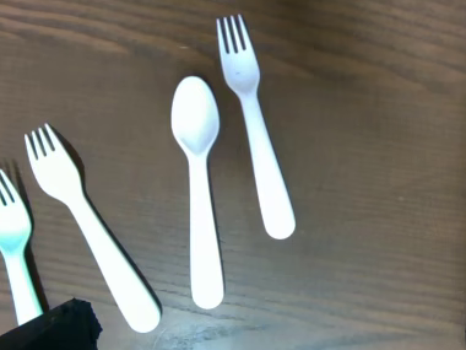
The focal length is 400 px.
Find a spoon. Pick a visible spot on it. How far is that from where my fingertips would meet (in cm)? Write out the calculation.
Where the fingertips would meet: pixel (274, 323), depth ≈ 9.5 cm
Spoon: pixel (194, 107), depth ≈ 27.7 cm
Ahead = object depth − fingertip depth = 27.7 − 9.5 = 18.2 cm
Right of the fingertips ≈ -5.7 cm
Down from the fingertips ≈ -8.6 cm
Total distance = √(ahead² + right² + down²) = √(18.2² + (-5.7)² + (-8.6)²) = 20.9 cm
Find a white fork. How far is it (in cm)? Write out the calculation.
Location: (238, 57)
Opposite edges: (227, 18), (285, 237)
Apparent size = √((285 − 227)² + (237 − 18)²) = 227 px
Physical size ≈ 16.5 cm
Depth = focal length × physical size / apparent size = 400 × 16.5 / 227 = 29.1 cm
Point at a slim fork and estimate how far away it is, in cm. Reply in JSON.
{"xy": [6, 211], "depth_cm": 26.8}
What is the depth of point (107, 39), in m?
0.283
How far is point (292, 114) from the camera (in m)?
0.292
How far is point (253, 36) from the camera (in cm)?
29.2
